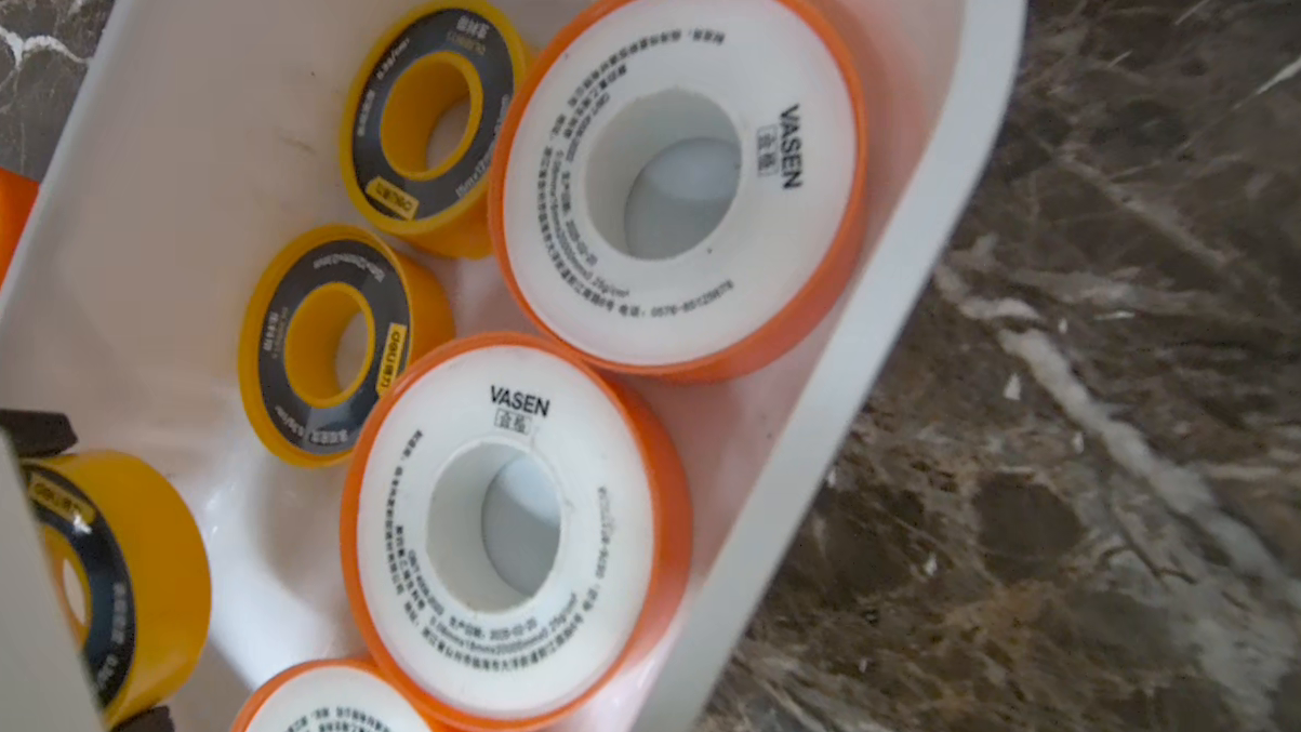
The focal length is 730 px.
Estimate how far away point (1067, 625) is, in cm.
12.2
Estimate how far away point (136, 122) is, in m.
0.160
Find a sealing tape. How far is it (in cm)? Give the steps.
Location: (703, 55)
Opposite edges: (496, 166), (863, 181)
Apparent size = √((863 - 496)² + (181 - 166)²) = 367 px
Actual size ≈ 7.2 cm
Depth = focal length · actual size / apparent size = 730 · 7.2 / 367 = 14.3 cm
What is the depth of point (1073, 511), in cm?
12.4
